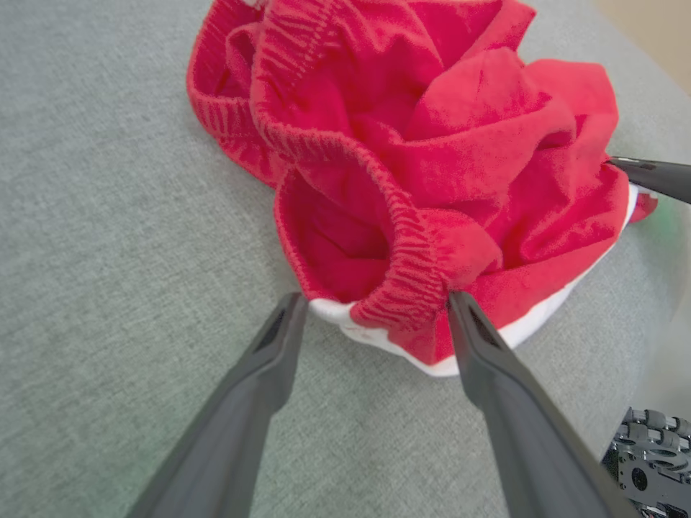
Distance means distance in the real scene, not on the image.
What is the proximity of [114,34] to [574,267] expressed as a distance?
23.3 centimetres

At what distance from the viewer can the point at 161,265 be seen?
12.2 centimetres

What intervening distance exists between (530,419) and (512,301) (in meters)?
0.077

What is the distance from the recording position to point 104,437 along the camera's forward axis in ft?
0.317

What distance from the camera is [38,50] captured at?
15.5cm

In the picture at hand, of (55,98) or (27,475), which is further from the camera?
(55,98)

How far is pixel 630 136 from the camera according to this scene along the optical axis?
0.986ft

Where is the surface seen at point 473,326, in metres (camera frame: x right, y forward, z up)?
(0.032, 0.086, -0.017)

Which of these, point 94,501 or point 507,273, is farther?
point 507,273

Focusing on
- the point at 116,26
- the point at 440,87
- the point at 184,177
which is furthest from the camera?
the point at 116,26

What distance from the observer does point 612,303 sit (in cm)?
18.7

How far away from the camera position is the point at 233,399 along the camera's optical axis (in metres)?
0.070

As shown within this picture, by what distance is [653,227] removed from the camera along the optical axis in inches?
9.35

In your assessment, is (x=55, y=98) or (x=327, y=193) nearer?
(x=327, y=193)

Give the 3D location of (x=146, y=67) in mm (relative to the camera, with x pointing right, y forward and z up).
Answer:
(-89, 164, 86)

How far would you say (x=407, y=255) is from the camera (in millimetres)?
92

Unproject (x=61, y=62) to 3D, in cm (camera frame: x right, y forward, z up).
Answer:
(-12.1, 15.4, 8.4)

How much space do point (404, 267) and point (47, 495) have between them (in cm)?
10.9

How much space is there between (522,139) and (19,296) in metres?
0.166

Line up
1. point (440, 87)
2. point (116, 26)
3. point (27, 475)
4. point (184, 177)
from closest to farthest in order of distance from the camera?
point (27, 475), point (440, 87), point (184, 177), point (116, 26)

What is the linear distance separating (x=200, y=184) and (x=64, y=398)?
8.3 cm

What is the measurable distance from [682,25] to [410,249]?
150.4cm

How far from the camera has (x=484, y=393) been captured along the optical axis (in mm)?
75
